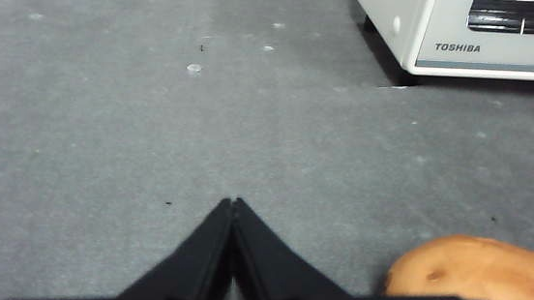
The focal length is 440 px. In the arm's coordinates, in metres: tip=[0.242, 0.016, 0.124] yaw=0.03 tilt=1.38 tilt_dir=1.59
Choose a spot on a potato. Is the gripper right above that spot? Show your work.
Potato: pixel (466, 274)
Where the gripper would land: below the picture
Gap right in the picture: about 0.106 m
Gap up in the picture: about 0.042 m
Picture right, in the arm's axes = (cos(yaw), sin(yaw)) = (cos(0.03), sin(0.03)) = (1.000, 0.030)
Picture up, in the arm's axes = (-sin(yaw), cos(yaw)) = (-0.030, 1.000)
Move = gap right * picture right + gap up * picture up = 0.106 * (1.000, 0.030) + 0.042 * (-0.030, 1.000) = (0.105, 0.045) m
Goal = tip + move = (0.242, 0.016) + (0.105, 0.045) = (0.347, 0.061) m
Distance to move = sqrt(0.105^2 + 0.045^2) = 0.114 m
Lined up (within 0.02 m)? 0.114 >= 0.02, so no
